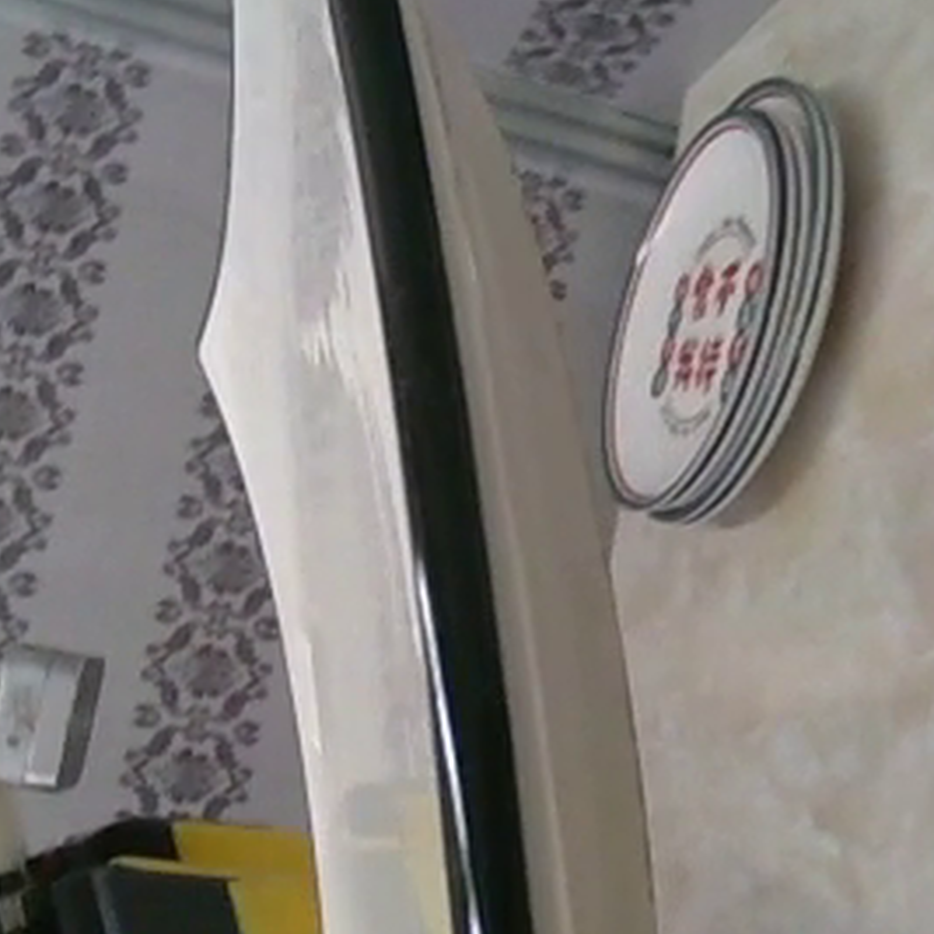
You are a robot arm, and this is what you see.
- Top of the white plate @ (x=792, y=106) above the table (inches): 1.2
